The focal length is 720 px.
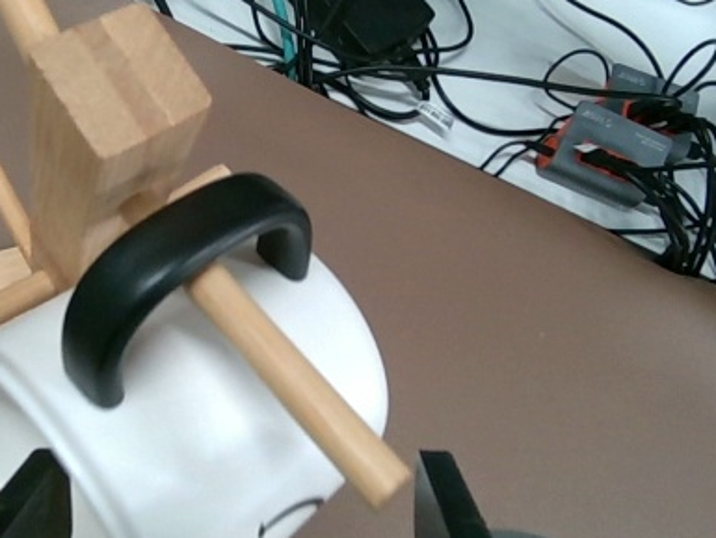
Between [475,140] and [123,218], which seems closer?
[123,218]

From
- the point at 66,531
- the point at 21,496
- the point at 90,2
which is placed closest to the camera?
the point at 21,496

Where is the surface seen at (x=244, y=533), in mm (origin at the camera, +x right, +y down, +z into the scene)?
(-26, 59, 164)

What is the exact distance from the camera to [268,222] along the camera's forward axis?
150 mm

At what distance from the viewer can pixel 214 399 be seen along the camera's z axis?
16.0cm

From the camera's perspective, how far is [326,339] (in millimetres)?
182

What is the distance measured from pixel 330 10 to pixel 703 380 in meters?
0.43

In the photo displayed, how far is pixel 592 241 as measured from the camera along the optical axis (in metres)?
0.62

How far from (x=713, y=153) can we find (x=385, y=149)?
0.30m

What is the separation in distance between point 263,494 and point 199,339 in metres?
0.04

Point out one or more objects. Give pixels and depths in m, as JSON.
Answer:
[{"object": "upright post", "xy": [106, 127], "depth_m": 0.121}]

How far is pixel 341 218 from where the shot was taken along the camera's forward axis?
53.3 centimetres

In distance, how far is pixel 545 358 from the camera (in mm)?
567

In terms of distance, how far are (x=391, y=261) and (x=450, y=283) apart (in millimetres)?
50

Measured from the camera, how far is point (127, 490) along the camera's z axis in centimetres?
14.4

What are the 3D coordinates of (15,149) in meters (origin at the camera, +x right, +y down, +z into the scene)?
(-0.225, -0.078, 0.451)

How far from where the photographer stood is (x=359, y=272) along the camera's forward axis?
20.69 inches

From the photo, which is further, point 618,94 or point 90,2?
point 618,94
